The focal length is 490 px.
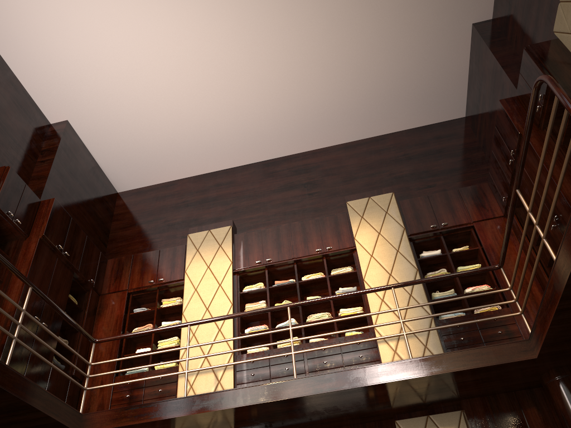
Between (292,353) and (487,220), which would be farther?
(487,220)

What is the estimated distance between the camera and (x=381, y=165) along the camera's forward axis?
7011 millimetres

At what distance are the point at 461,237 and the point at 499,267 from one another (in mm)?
1433

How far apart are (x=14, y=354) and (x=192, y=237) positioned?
2.47m

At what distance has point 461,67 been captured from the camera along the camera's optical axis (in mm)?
6644

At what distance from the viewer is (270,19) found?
5.93 meters

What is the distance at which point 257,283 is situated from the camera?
6168 mm

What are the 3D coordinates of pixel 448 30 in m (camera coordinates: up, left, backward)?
(2.31, -2.04, -6.22)

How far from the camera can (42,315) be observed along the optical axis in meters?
5.02

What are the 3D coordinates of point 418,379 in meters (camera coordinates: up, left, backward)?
(-1.31, -1.06, -3.92)

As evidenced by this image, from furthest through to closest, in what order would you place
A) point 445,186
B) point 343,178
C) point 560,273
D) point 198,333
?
point 343,178, point 445,186, point 198,333, point 560,273

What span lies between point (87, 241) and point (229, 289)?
1.91 m

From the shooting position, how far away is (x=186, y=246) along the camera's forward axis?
21.0 feet

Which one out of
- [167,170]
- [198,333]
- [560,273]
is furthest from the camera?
[167,170]

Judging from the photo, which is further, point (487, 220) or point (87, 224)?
point (87, 224)

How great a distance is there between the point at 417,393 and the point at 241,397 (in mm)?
1470

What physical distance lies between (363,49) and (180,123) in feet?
8.81

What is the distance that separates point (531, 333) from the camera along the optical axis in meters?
3.82

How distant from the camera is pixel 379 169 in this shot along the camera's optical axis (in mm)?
6972

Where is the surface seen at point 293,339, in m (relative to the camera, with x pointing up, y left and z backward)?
(-1.11, -0.07, -4.38)

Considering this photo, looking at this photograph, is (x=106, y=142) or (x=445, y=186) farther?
(x=106, y=142)

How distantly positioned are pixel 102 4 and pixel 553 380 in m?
5.87

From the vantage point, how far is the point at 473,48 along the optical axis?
6309 millimetres
